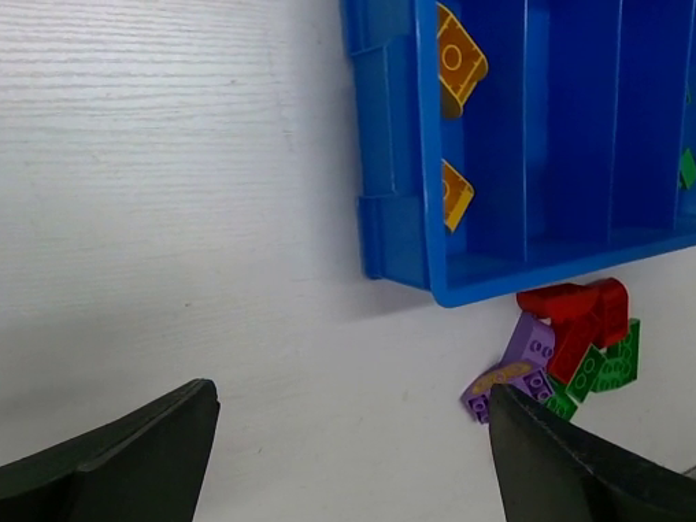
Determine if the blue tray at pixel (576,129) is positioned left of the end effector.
no
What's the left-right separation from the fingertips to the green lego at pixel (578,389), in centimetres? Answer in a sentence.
Relative to the jaws, the side-to-side position of the green lego at pixel (578,389) is 18.9 centimetres to the right.
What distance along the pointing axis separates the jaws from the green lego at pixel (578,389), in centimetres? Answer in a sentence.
In the pointing direction, the distance still to close between the jaws and the green lego at pixel (578,389) is 18.2 centimetres.
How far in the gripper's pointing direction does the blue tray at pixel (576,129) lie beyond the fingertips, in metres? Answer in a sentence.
Measured along the approach axis, the fingertips are short of the blue tray at pixel (576,129) by 0.278 metres.
